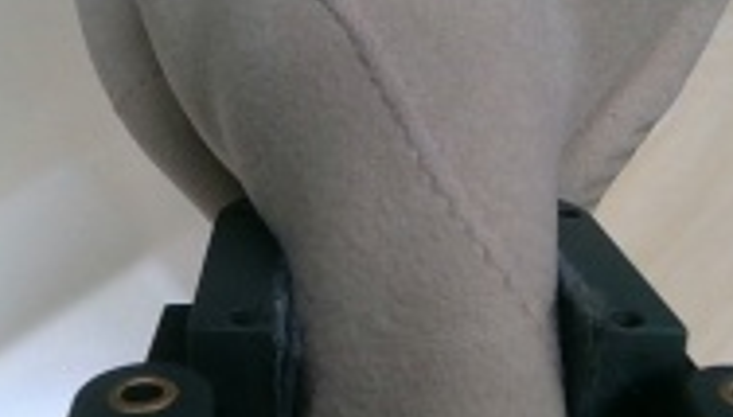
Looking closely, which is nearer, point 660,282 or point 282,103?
point 282,103

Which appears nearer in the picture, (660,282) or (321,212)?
(321,212)

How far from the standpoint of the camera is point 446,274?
0.086 metres

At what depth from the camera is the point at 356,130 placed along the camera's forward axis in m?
0.090

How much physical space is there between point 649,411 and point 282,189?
44 mm

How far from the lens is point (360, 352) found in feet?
0.284

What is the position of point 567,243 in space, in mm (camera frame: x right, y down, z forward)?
(24, 4, 102)

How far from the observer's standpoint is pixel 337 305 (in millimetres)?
88

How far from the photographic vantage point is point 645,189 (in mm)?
364

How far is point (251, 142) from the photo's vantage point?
9.5 centimetres

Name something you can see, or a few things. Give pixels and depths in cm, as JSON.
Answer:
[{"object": "glove", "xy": [415, 130], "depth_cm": 8.9}]

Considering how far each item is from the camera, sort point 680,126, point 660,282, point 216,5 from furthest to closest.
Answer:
point 680,126
point 660,282
point 216,5

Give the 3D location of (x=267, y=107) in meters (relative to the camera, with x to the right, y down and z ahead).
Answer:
(-0.011, -0.011, 0.094)

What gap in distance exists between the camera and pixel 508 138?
9.4 cm

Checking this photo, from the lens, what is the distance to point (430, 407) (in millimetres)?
84

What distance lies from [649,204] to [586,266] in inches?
11.05

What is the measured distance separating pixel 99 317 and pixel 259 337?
225 millimetres

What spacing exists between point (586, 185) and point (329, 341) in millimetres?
58
